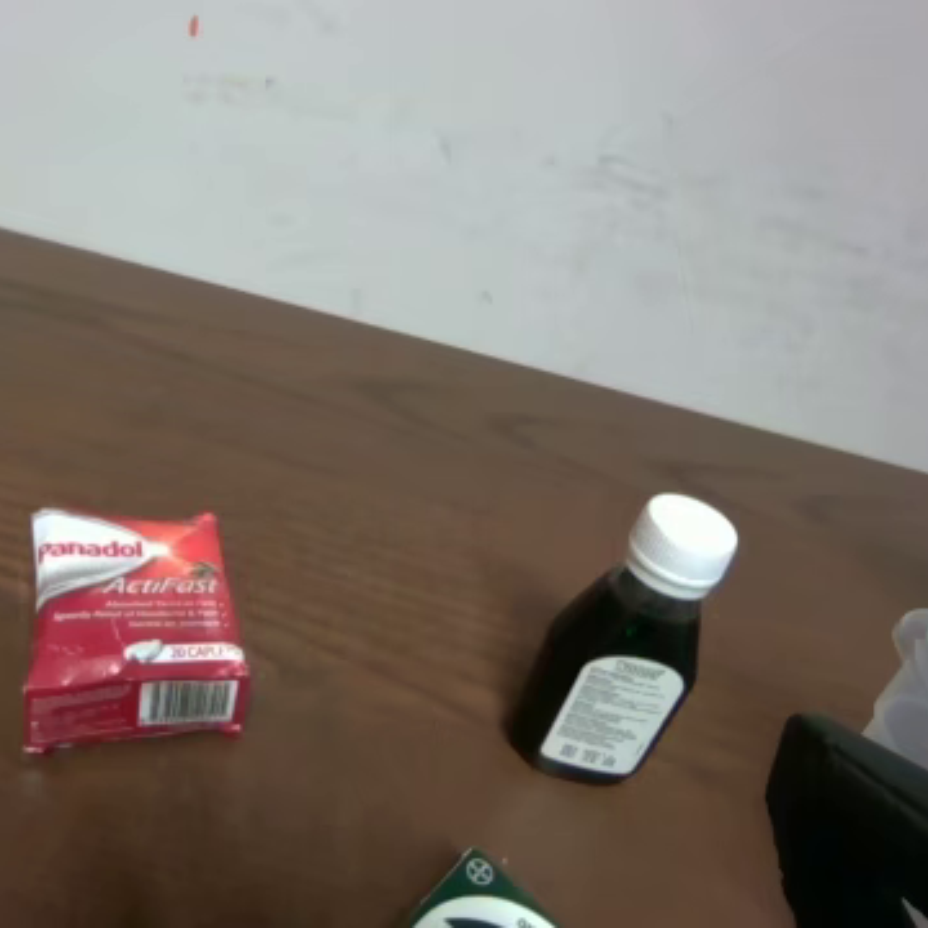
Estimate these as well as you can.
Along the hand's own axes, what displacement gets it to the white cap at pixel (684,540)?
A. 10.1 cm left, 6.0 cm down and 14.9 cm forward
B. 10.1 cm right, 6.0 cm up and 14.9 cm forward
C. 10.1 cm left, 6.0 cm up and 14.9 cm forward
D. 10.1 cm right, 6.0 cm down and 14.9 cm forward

D

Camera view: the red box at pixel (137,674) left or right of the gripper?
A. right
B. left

B

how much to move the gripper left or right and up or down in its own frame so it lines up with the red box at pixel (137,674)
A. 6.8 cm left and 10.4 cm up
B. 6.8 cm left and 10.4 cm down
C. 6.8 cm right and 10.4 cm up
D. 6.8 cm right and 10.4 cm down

B

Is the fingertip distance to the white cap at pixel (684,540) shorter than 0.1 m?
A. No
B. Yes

A

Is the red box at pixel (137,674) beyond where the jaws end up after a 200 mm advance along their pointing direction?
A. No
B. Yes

A

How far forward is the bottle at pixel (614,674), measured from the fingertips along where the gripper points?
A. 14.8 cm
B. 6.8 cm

A

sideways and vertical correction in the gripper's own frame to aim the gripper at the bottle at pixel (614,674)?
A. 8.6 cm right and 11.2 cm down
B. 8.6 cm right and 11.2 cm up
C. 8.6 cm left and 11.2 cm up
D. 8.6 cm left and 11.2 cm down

A

